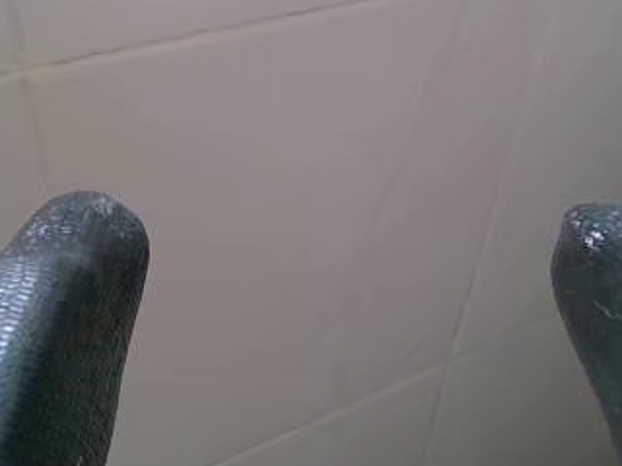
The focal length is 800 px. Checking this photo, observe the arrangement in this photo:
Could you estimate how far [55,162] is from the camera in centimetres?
25.3

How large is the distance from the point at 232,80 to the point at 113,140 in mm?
44

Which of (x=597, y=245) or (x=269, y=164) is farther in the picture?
(x=269, y=164)

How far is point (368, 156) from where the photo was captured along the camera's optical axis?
32.5cm

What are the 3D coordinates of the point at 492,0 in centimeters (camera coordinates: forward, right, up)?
(30.0, 7.0, 9.0)

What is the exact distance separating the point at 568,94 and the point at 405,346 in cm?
16.4

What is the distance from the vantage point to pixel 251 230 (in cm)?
32.0

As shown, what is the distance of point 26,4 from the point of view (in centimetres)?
21.2

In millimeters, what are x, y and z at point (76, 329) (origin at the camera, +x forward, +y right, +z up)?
(75, -22, -9)

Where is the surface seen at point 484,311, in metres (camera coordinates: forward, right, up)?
(0.464, 0.100, -0.044)

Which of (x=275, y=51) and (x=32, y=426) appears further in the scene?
(x=275, y=51)

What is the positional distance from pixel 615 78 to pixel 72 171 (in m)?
0.258

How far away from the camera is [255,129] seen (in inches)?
11.23

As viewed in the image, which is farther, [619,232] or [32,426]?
[619,232]

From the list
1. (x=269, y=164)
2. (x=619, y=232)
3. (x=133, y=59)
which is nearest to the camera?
(x=619, y=232)

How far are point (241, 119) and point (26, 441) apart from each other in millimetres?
222

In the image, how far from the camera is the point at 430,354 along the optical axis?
46.5cm

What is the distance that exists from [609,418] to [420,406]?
41.9 centimetres

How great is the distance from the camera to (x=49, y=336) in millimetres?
70

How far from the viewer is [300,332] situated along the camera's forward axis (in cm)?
38.6

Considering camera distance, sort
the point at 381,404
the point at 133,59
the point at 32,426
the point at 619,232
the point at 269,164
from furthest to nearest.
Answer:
the point at 381,404, the point at 269,164, the point at 133,59, the point at 619,232, the point at 32,426

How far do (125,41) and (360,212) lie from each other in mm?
146

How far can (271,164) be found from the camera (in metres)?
0.301
